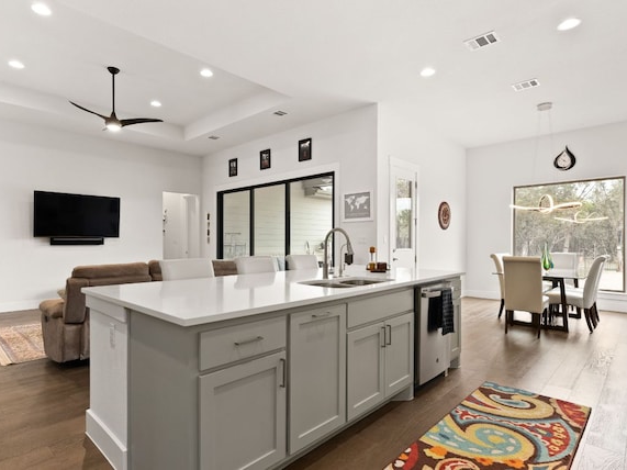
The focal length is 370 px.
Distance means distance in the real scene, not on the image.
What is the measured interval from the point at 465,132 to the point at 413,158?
141 centimetres

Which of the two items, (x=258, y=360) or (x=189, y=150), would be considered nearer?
(x=258, y=360)

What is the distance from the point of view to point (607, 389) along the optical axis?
295 cm

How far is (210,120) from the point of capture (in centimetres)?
635

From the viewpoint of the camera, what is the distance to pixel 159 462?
5.18ft

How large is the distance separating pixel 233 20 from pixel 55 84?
11.2ft

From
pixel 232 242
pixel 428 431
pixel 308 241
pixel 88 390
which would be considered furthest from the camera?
pixel 232 242

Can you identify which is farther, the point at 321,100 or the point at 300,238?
the point at 300,238

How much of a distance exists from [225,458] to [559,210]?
282 inches

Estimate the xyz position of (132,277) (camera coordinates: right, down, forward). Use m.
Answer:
(-1.64, 0.38, 3.32)

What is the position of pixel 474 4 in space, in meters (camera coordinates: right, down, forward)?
(1.28, -1.83, 3.01)

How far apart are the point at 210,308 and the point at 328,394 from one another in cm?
88

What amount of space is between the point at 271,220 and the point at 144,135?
2755mm

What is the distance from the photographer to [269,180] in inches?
263

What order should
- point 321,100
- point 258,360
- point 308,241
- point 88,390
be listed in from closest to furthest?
point 258,360 < point 88,390 < point 321,100 < point 308,241

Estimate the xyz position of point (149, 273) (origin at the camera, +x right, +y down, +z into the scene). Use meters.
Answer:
(-1.56, 0.37, 3.51)

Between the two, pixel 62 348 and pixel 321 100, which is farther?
pixel 321 100

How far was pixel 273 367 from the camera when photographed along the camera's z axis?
1697 mm

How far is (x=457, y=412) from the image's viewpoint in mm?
2566

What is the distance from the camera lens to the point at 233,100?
18.7 ft

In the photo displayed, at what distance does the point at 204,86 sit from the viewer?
5.11 meters

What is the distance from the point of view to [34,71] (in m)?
4.65

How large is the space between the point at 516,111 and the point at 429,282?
392cm
